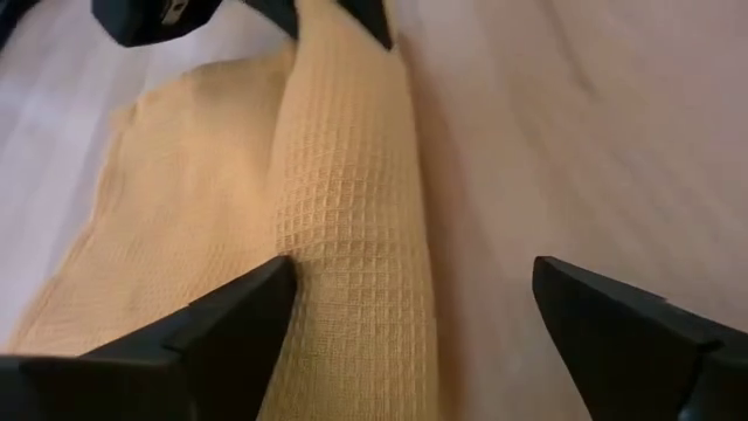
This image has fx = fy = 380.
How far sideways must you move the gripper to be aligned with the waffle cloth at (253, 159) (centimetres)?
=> left 7.2 centimetres
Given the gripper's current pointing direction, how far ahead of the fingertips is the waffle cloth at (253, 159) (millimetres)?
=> ~90 millimetres
